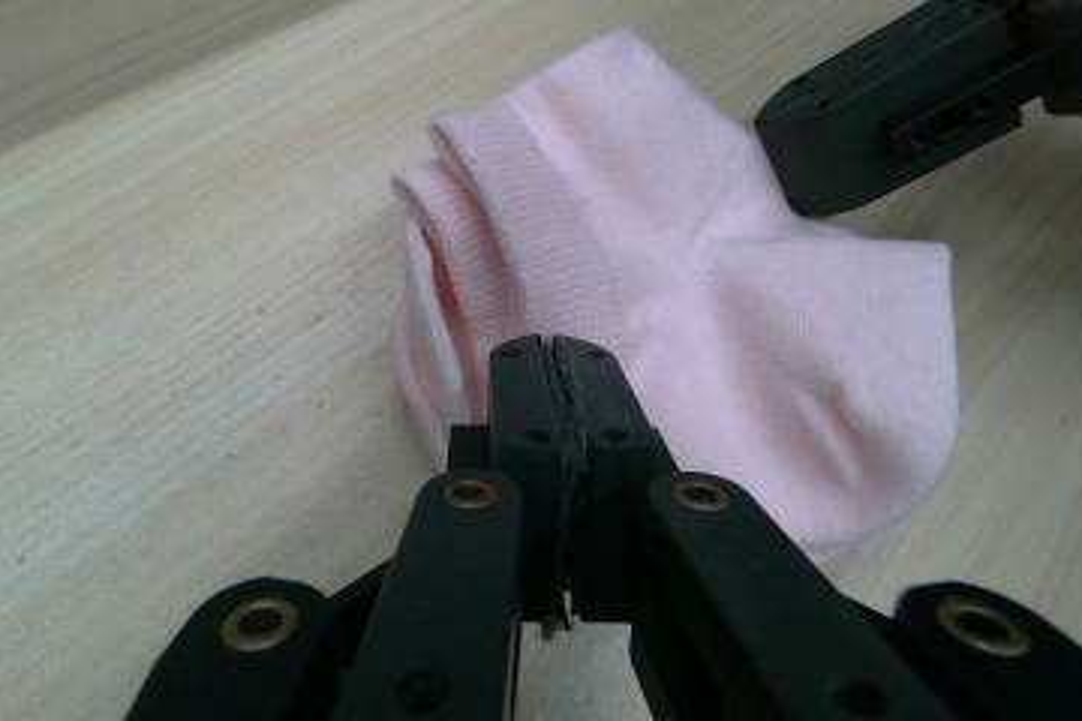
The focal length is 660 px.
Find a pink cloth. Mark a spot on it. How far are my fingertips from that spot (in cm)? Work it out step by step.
Where the fingertips would meet: at (545, 404), depth ≈ 11.4 cm
Pink cloth: at (828, 398), depth ≈ 9.6 cm
Forward = object depth − fingertip depth = 9.6 − 11.4 = -1.8 cm
Right of the fingertips ≈ 4.0 cm
Down from the fingertips ≈ -0.2 cm
Total distance = √(forward² + right² + down²) = √((-1.8)² + 4.0² + (-0.2)²) = 4.4 cm
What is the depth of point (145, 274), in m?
0.126
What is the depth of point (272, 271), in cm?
13.0
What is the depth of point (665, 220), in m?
0.113
